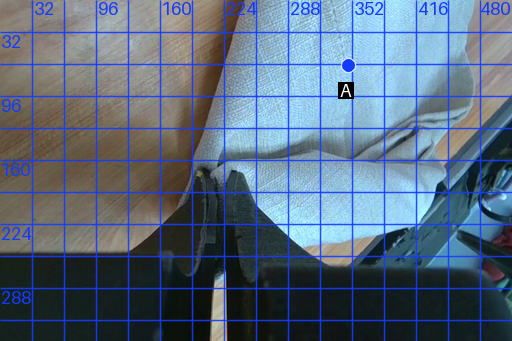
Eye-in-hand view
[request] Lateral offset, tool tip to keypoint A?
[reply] Right 5.8 centimetres
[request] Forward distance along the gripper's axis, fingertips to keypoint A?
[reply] 5.8 centimetres
